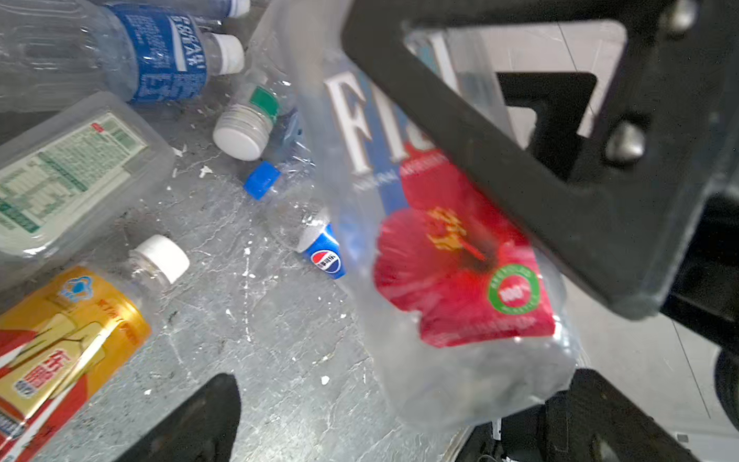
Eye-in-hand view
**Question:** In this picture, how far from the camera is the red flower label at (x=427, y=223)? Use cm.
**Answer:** ~8.2 centimetres.

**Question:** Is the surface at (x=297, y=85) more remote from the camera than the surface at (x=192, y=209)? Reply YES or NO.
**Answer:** NO.

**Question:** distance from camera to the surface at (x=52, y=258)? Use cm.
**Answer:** ~20.7 centimetres.

